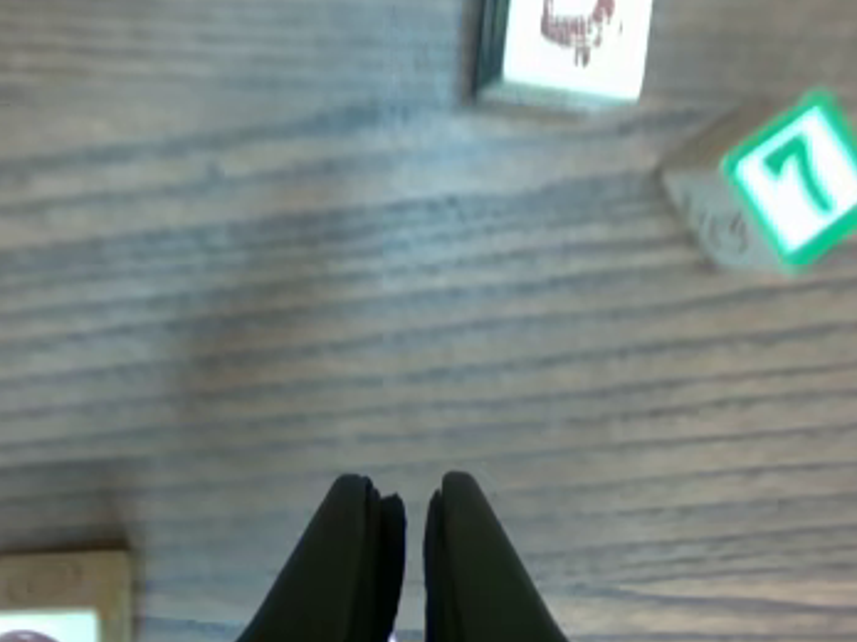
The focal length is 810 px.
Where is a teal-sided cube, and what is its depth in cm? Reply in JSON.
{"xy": [774, 183], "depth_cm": 17.0}
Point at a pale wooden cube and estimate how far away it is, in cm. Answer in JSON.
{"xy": [566, 11], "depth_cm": 16.5}
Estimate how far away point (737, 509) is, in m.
0.202
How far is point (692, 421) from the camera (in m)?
0.201
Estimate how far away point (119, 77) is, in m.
0.186
